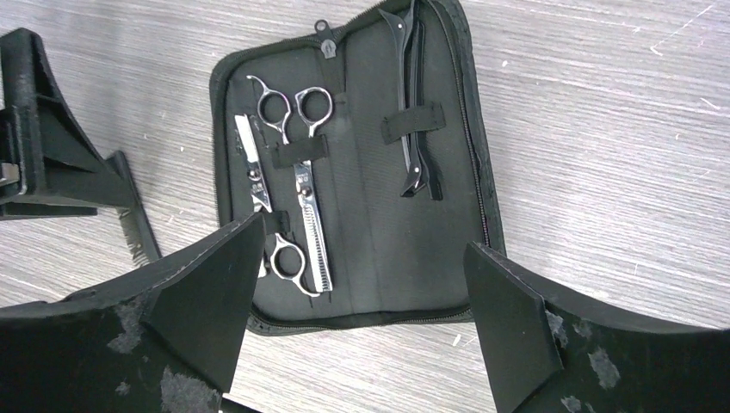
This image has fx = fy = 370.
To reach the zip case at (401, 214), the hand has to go right.
